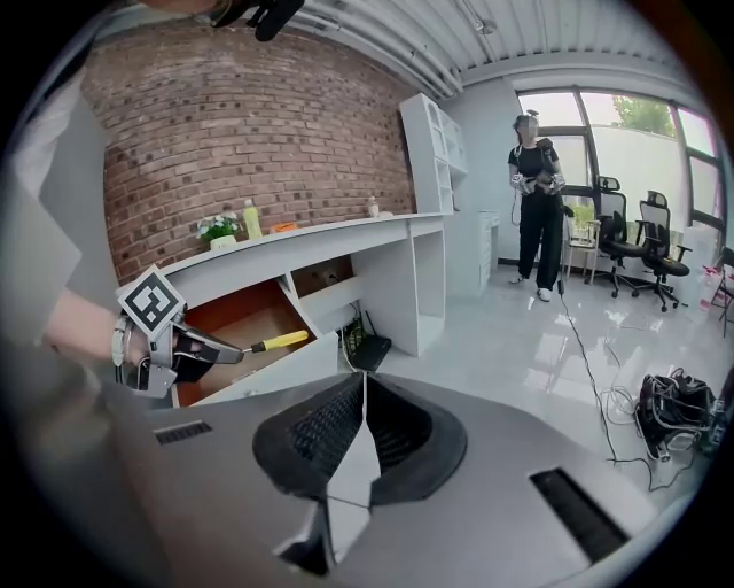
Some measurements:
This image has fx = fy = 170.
**Question:** Camera distance of the drawer @ (x=235, y=325)?
A) 265mm
B) 404mm
**Answer:** B

**Question:** Is the screwdriver @ (x=281, y=341) nearer to the point the photo was taken from than point (x=399, y=216)?
A) Yes
B) No
**Answer:** A

**Question:** Estimate depth: point (x=375, y=198).
A) 629mm
B) 1256mm
**Answer:** B

**Question:** Does point (x=508, y=202) appear deeper in the image than point (x=265, y=165)?
A) No
B) Yes
**Answer:** B

**Question:** Which sits closer to the camera, point (x=248, y=354) or point (x=415, y=369), in this frame?
A) point (x=415, y=369)
B) point (x=248, y=354)
**Answer:** B

**Question:** What distance separates point (x=522, y=348) from the camera?
A) 781mm
B) 389mm
**Answer:** A

